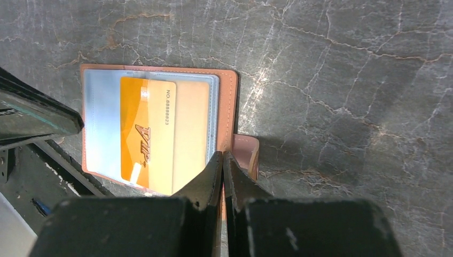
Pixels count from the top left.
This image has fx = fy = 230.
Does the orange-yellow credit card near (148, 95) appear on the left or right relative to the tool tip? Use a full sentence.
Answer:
To line up with the orange-yellow credit card near (148, 95), the gripper must shift left.
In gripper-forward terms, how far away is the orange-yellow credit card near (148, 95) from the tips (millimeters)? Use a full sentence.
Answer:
Looking down the gripper's axis, the fingertips are behind the orange-yellow credit card near (148, 95) by 46 millimeters.
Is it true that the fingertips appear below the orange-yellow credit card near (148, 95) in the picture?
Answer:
Yes.
